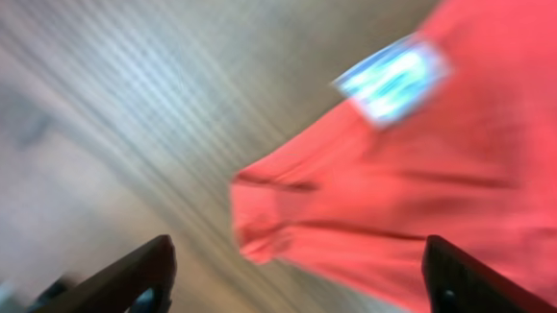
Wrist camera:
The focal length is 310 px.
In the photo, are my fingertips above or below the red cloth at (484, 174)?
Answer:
below
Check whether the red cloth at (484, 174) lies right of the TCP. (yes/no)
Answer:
yes
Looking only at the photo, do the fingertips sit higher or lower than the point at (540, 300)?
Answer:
higher
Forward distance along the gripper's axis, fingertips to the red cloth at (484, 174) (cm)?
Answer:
6.1 cm
